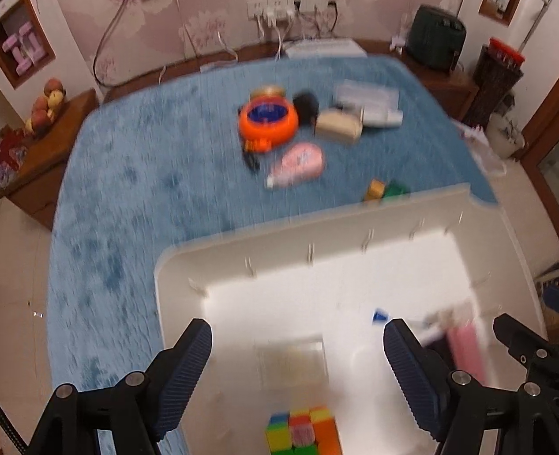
- Work out how far the spot at (172,304) is from the camera's viewpoint.
- 19.5 centimetres.
- Roughly how far is the white bin at (180,266) from the pink case at (299,162) in the actual scene?
- 17.9 centimetres.
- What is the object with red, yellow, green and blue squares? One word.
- Cube
- distance from camera to the white bin at (180,266)?
- 20.7 centimetres.
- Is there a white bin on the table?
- Yes, there is.
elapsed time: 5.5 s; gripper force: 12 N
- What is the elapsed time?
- 5.5 s
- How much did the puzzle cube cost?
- Can't tell from the photo.
